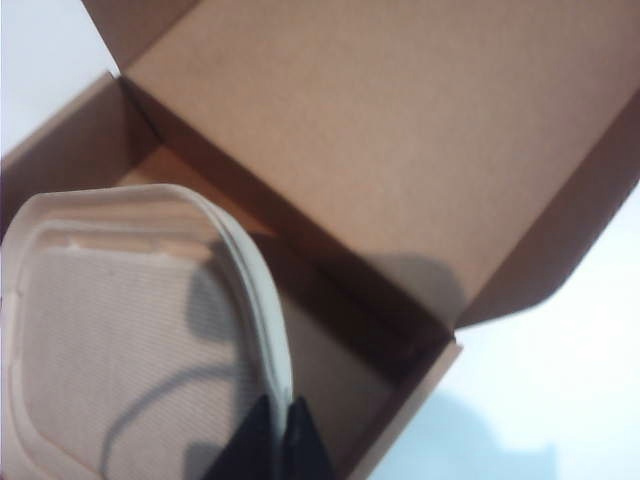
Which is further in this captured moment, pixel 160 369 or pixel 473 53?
pixel 473 53

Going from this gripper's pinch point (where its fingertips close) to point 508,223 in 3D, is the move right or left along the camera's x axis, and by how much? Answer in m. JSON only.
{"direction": "right", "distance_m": 0.079}

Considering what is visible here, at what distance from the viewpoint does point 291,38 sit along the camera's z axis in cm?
21.5

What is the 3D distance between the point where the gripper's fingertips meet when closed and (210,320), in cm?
5.1

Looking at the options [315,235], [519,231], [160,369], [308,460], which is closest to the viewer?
[308,460]

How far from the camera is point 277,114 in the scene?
20.4cm

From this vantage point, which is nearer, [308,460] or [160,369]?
[308,460]

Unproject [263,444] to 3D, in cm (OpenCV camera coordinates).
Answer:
(-1.1, 3.8, 8.4)

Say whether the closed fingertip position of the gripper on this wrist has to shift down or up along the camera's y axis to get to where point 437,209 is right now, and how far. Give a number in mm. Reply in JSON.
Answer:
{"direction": "up", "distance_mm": 49}

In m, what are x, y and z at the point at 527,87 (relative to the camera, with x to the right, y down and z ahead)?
(0.085, -0.063, 0.192)

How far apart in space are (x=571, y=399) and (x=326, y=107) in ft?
0.576

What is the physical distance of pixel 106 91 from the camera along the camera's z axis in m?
0.222

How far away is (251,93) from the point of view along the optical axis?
209 millimetres

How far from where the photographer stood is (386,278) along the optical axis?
177 mm

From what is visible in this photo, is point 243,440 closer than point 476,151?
Yes

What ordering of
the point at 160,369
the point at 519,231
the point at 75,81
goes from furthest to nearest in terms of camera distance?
the point at 75,81
the point at 519,231
the point at 160,369

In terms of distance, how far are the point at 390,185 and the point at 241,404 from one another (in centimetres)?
10.3

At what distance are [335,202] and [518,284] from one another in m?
0.076

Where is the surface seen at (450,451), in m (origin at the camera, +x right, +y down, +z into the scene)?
(0.057, 0.098, 0.210)

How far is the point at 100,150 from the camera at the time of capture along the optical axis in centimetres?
24.4

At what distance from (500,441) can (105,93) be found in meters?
0.249

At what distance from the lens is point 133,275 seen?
0.511 feet

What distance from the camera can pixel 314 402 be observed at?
219mm

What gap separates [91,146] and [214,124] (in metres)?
0.077

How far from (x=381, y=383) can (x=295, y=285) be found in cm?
6.5

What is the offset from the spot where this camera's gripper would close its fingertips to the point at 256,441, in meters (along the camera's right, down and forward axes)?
(-0.004, -0.001, -0.013)

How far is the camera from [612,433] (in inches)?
8.13
